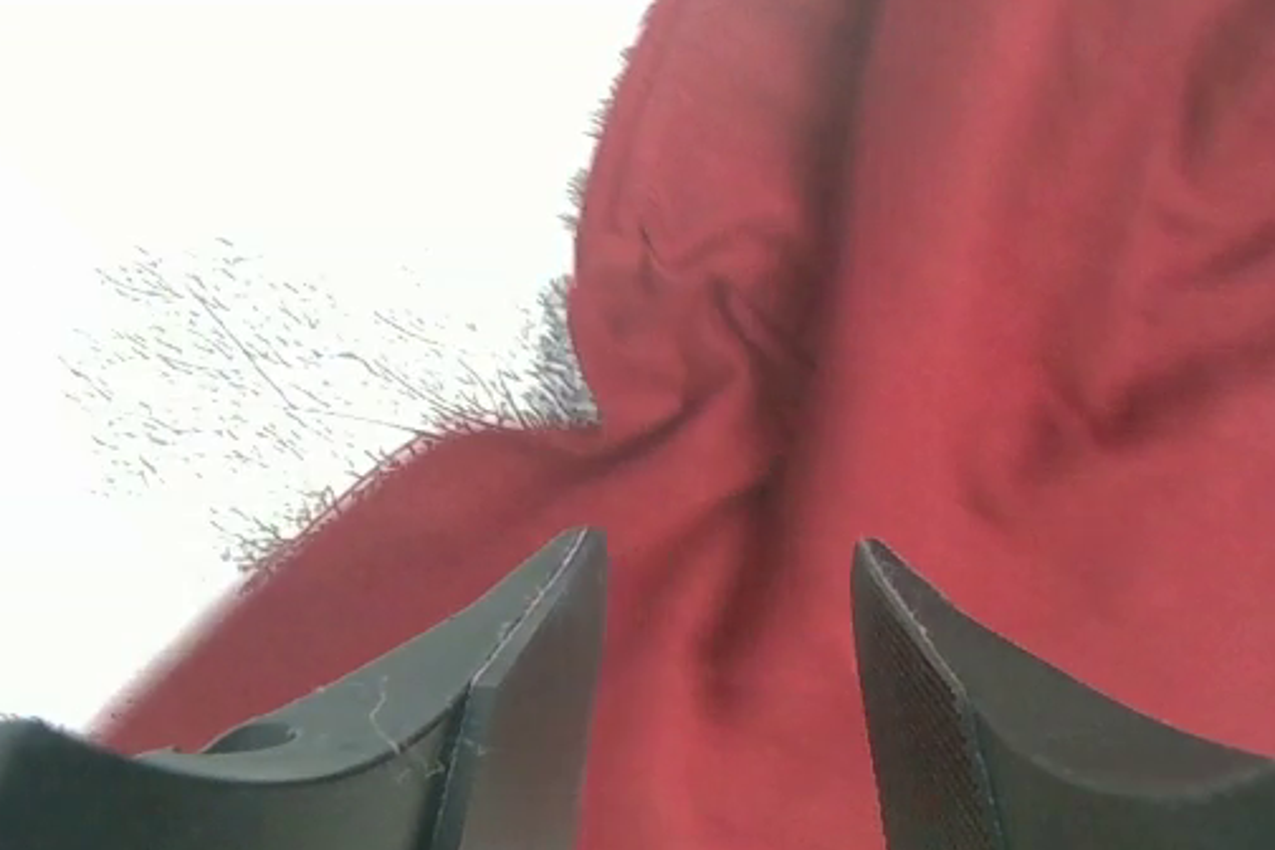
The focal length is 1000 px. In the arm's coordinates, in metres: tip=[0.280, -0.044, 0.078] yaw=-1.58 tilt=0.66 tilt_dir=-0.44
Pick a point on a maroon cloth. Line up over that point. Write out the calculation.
Maroon cloth: pixel (1071, 226)
Where the gripper would land: (633, 449)
Offset right in the image ≈ 0.098 m
Offset up in the image ≈ 0.044 m
Image right, in the arm's axes = (cos(yaw), sin(yaw)) = (cos(-1.58), sin(-1.58)) = (-0.009, -1.000)
Image up, in the arm's axes = (-sin(yaw), cos(yaw)) = (1.000, -0.009)
Move = offset right × image right + offset up × image up = 0.098 × (-0.009, -1.000) + 0.044 × (1.000, -0.009) = (0.043, -0.098) m
Target = tip + move = (0.280, -0.044) + (0.043, -0.098) = (0.323, -0.142) m
Length of the move = √(0.043² + (-0.098)²) = 0.107 m
Lined up before the move (within 0.02 m)? 0.107 ≥ 0.02, so no
